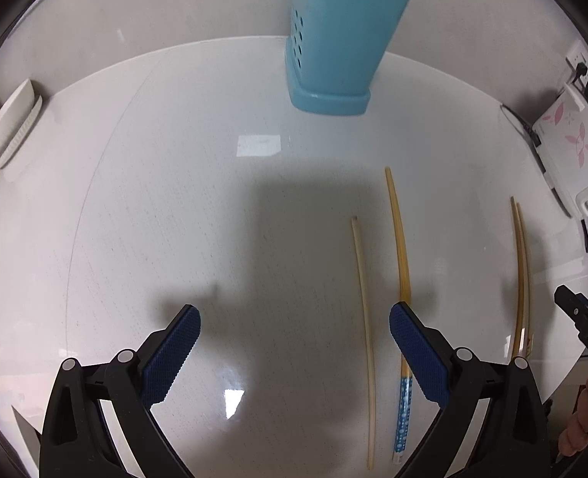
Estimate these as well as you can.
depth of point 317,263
15.1 centimeters.
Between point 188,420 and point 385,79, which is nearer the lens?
Point 188,420.
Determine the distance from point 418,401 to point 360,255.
11.9 centimeters.
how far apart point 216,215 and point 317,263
7.6 centimeters.
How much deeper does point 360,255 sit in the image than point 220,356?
2.8 centimeters.
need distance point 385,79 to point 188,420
39.3 centimeters.
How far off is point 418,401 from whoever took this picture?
12.4 centimeters.
